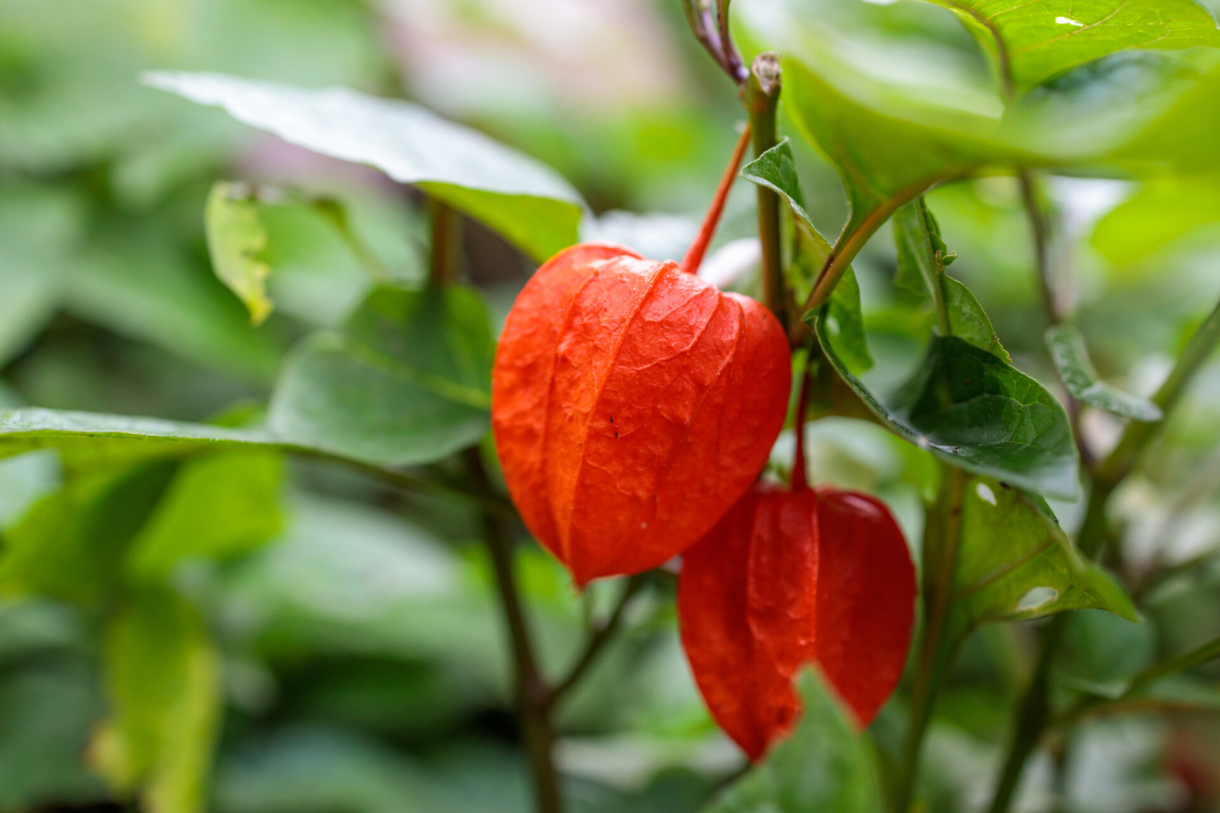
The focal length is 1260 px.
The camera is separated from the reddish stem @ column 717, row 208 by 7.7 inches.
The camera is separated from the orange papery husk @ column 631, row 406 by 7.1 inches.
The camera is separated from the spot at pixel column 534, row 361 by 7.5 inches.
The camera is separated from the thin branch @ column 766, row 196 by 7.3 inches.
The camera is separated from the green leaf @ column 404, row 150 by 9.0 inches.
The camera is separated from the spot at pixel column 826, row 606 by 7.5 inches.
